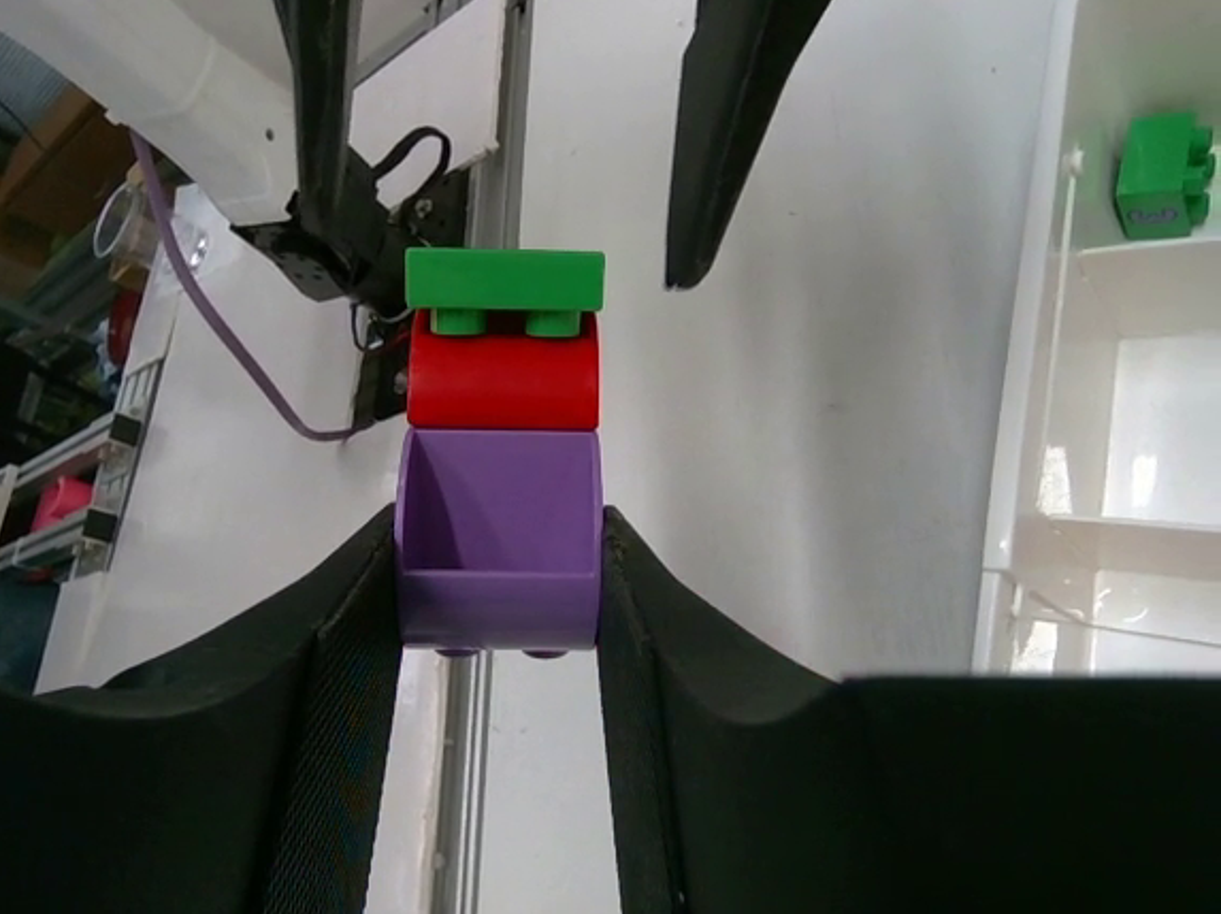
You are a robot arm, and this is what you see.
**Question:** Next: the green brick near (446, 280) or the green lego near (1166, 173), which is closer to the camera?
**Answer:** The green brick.

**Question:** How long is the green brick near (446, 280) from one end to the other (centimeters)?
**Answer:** 3 centimeters.

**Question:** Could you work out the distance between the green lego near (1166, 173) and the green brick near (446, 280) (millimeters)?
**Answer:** 284 millimeters.

